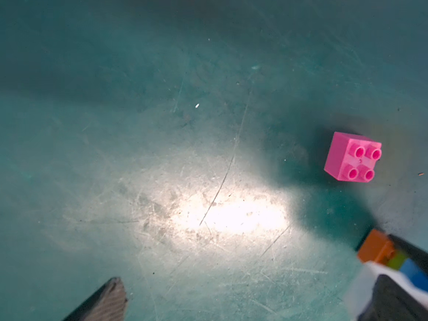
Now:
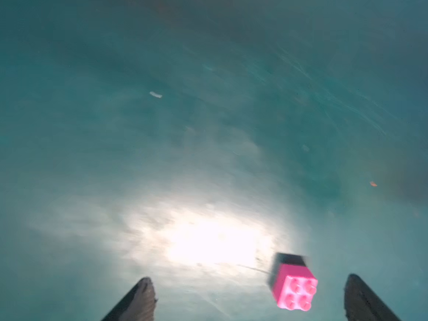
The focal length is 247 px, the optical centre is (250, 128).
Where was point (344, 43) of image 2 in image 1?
[404, 23]
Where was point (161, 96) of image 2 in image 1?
[198, 105]
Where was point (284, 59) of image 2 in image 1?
[338, 49]
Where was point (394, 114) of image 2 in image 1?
out of view
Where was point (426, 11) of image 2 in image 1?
out of view
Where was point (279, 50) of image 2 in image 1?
[333, 38]
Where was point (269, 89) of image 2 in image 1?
[320, 84]
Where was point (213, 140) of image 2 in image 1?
[259, 148]
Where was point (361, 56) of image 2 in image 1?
[421, 37]
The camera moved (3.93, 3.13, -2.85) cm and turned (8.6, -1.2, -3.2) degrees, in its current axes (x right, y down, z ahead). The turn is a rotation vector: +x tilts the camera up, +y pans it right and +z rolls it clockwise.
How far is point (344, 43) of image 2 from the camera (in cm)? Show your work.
Same point in image 1: (404, 23)
Lens distortion: small, but non-square pixels can throw off triangulation
Depth by eye ≈ 21.9 cm
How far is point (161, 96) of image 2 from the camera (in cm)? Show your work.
Same point in image 1: (198, 105)
Lens distortion: small
Without the rotation = (198, 105) rotated by (-8.6, 1.2, 3.2) degrees = (204, 139)
Parallax in x = 204 − 161 = 43 px
Pixels from centre = 204 − 250 = -46 px
Depth = (focal length × move right − pixels from centre × move ahead) / parallax = (247 × 3.93 − (-46) × (-2.85)) / 43 = (970.71 − 131.1) / 43 = 839.61 / 43 = 19.5 cm
